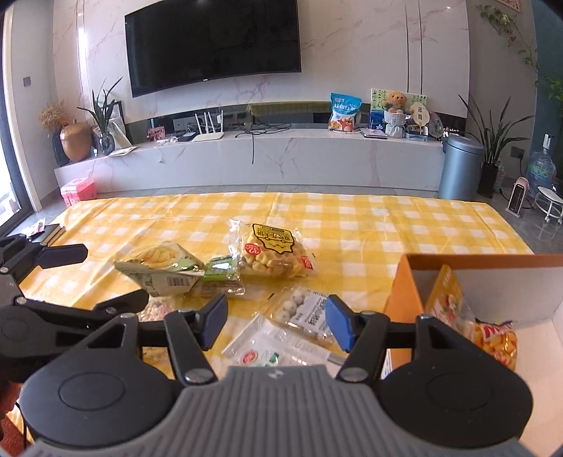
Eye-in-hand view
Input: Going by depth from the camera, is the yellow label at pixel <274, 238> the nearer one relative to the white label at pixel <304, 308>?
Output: No
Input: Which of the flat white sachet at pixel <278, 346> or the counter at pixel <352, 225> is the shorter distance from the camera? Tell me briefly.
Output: The flat white sachet.
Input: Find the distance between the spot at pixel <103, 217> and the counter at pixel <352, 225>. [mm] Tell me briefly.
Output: Looks like 550 mm.
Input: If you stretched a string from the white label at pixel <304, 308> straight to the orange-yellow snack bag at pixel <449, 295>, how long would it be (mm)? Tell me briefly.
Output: About 151 mm, straight-line.
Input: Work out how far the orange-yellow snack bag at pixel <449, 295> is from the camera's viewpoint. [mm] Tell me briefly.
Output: It's 168 mm away.
